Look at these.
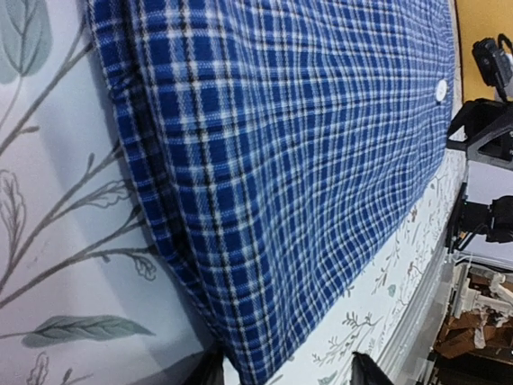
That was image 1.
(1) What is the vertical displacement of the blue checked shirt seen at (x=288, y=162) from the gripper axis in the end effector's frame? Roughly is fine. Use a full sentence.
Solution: The up/down move of the end effector in its own frame that lines it up with the blue checked shirt seen at (x=288, y=162) is 6 cm up.
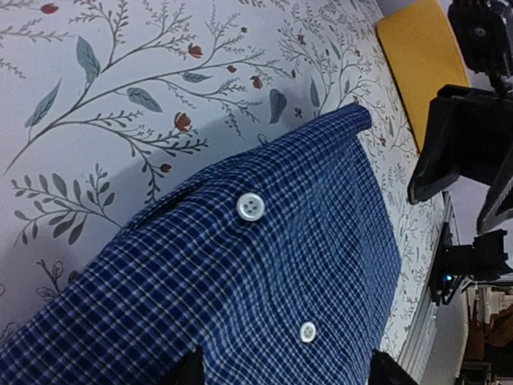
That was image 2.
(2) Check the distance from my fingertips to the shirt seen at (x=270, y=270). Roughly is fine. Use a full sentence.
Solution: The shirt seen at (x=270, y=270) sits 6 cm from the gripper's fingertips.
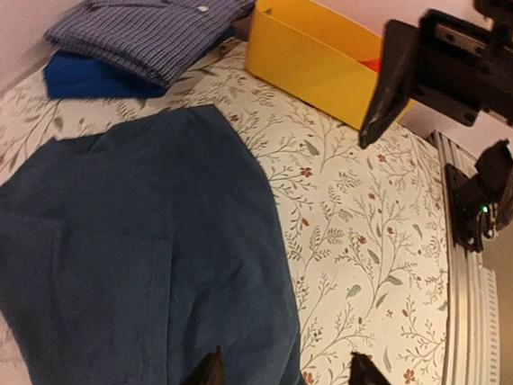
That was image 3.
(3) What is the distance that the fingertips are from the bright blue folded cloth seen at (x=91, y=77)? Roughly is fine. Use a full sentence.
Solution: The distance from the fingertips to the bright blue folded cloth seen at (x=91, y=77) is 41 cm.
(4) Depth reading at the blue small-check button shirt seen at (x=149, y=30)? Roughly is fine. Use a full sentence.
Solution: The depth of the blue small-check button shirt seen at (x=149, y=30) is 33 cm.
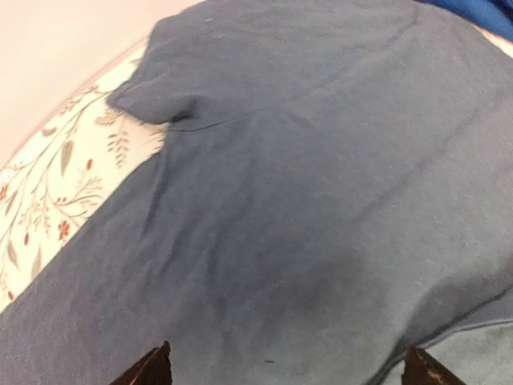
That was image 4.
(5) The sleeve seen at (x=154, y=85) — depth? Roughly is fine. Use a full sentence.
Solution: From where the picture was taken, the sleeve seen at (x=154, y=85) is about 21 cm away.
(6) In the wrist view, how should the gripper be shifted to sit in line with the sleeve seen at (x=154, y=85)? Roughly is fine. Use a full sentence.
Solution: The alignment correction needed for the sleeve seen at (x=154, y=85) in the gripper's frame is 10 cm left and 9 cm up.
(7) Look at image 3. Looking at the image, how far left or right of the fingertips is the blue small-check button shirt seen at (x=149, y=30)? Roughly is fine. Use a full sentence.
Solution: The arm's lateral step to align the jaws with the blue small-check button shirt seen at (x=149, y=30) is 18 cm left.
